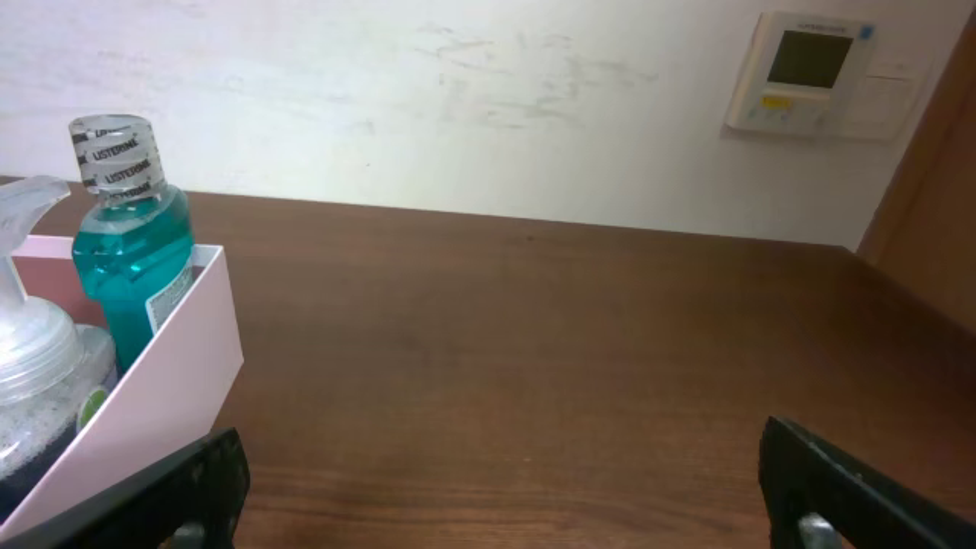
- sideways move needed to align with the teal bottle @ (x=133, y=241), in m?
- left 0.167 m
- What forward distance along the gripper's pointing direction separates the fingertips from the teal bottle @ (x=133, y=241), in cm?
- 14.4 cm
